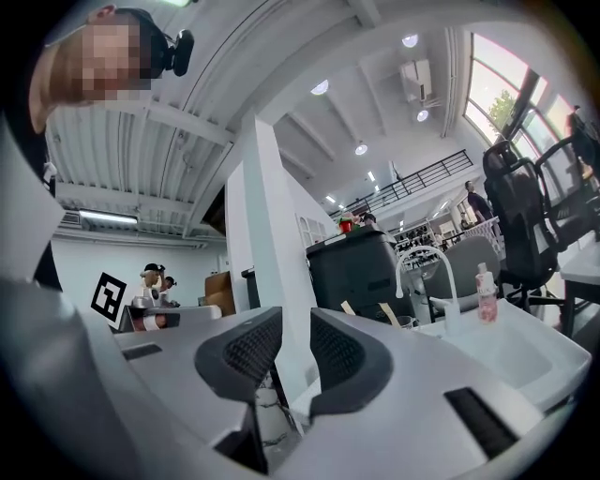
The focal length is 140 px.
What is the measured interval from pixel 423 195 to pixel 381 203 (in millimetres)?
1724

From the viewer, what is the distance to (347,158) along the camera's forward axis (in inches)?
208.13

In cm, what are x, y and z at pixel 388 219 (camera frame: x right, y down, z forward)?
(370.3, -73.1, 528.2)

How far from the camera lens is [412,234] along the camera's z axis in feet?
16.614

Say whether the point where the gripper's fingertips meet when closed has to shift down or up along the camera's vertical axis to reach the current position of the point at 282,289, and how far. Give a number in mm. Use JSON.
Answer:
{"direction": "down", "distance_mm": 195}

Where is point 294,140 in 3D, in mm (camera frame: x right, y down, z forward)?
(-164, -3398, 4356)

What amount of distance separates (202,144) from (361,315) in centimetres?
238.6

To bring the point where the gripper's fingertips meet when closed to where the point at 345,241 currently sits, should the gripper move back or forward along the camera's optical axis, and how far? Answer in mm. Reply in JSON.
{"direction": "forward", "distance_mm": 652}

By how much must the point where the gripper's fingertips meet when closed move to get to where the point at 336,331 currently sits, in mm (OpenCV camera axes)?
(29, 3, -33)

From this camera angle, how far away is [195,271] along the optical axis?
334.9 cm

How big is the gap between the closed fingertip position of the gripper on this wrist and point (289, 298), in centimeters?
59.4

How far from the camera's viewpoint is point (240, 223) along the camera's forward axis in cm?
174.8

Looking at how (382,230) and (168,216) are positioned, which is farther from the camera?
(168,216)

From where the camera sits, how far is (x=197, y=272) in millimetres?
3375

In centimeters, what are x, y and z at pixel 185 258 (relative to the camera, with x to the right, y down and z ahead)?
(-316.5, 57.9, 326.0)

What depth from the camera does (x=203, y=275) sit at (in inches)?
136.80

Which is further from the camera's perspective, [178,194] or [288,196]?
[178,194]

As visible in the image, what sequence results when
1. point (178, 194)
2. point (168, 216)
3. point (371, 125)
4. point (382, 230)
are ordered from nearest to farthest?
point (382, 230), point (178, 194), point (168, 216), point (371, 125)

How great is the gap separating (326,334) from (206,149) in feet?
7.410

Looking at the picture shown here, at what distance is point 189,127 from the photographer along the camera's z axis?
102.7 cm

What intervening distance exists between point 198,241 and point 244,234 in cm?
261.5

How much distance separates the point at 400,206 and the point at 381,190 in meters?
1.111

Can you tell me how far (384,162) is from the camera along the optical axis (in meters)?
4.814

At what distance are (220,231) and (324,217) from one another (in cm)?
244.8

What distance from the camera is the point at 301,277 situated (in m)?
0.780

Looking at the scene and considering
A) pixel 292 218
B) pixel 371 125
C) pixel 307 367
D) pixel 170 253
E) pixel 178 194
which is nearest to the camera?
pixel 307 367

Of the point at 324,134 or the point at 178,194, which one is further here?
the point at 324,134
